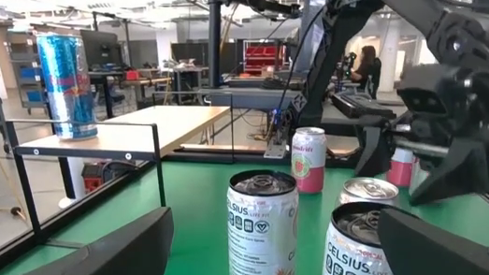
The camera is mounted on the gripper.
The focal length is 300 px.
the blue can at 61,48 lateral offset from jaws - 25 cm to the left
the blue can at 61,48 up/down offset (gripper frame) - 7 cm up
approach-axis distance from the fingertips to the blue can at 61,48 - 31 cm
